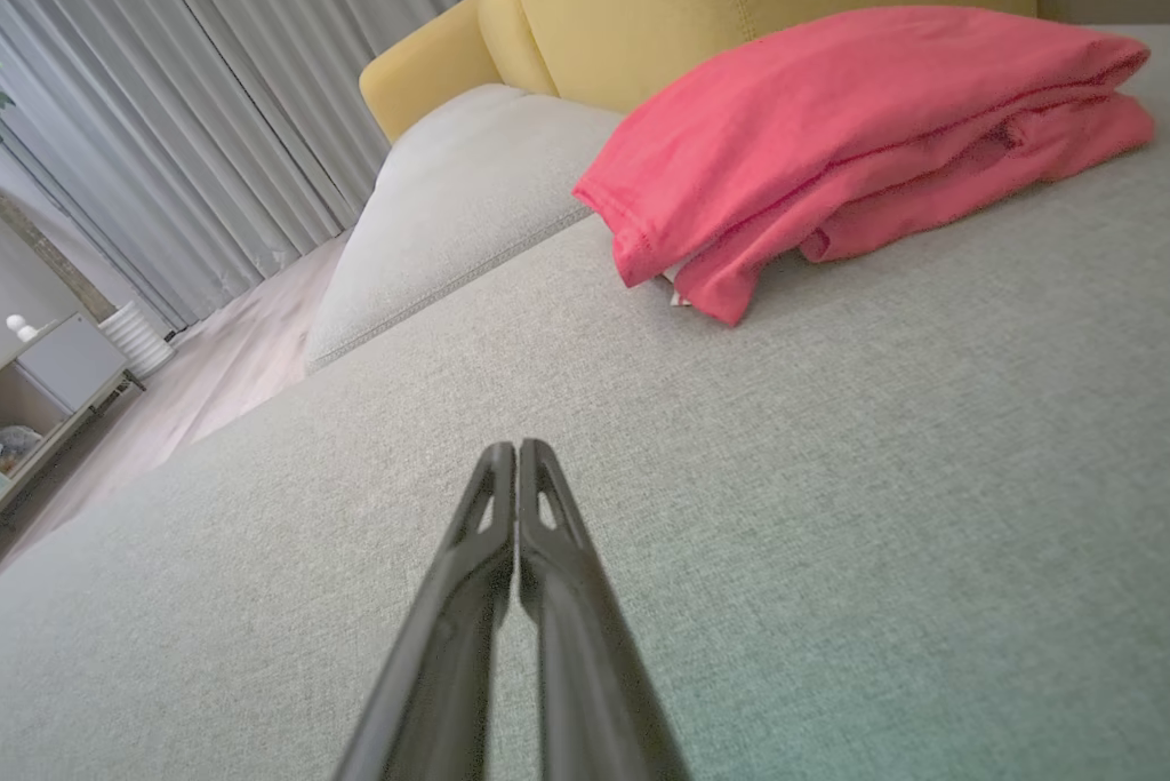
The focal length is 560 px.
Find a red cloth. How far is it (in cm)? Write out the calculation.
Location: (852, 130)
Endpoints: (615, 238), (1090, 30)
Size in the image = sqrt((1090 - 615)^2 + (238 - 30)^2) = 519 px
Real size ≈ 20.3 cm
Distance = focal length * real size / size in the image = 560 * 20.3 / 519 = 21.9 cm
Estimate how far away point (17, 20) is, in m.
2.927
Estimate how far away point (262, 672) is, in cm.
22.7
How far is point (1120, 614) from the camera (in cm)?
12.0
